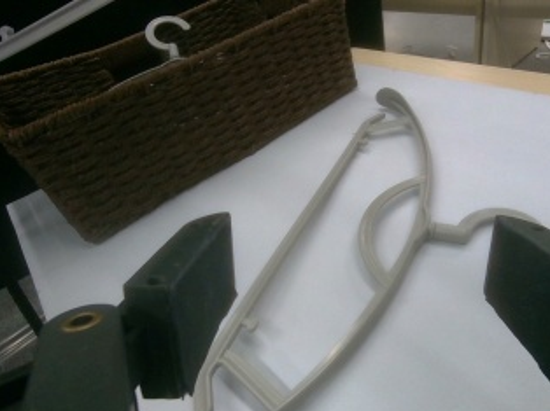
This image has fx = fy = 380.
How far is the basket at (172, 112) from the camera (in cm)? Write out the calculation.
Physical size ≈ 36.7 cm
Edge pixels: (23, 167), (348, 51)
Apparent size = √((348 - 23)² + (167 - 51)²) = 345 px
Depth = focal length · physical size / apparent size = 380 · 36.7 / 345 = 40.4 cm
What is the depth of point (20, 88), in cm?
48.7
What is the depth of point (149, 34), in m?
0.55
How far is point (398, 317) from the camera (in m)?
0.25
